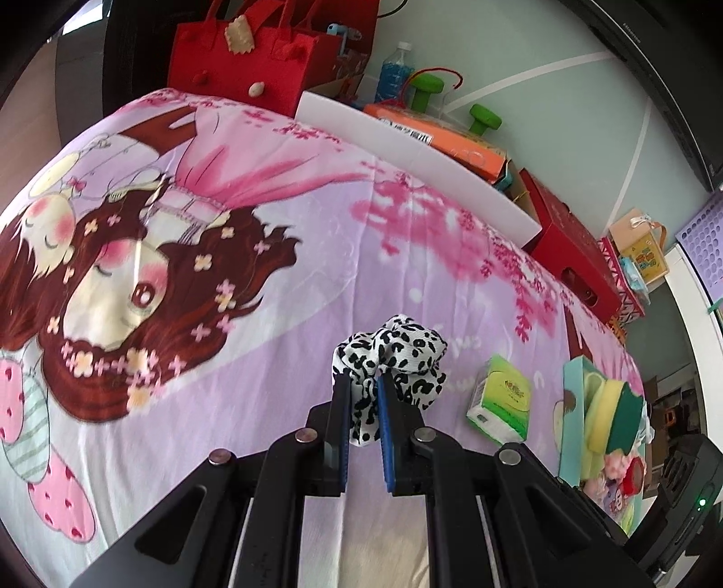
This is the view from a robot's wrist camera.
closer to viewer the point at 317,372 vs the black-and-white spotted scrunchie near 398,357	black-and-white spotted scrunchie near 398,357
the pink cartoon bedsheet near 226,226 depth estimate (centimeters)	18.3
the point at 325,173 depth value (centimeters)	25.8
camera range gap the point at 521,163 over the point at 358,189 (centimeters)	27.4
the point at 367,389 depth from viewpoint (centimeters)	12.1
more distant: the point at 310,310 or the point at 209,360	point at 310,310
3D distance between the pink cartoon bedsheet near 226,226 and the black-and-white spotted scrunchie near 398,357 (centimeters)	15.5
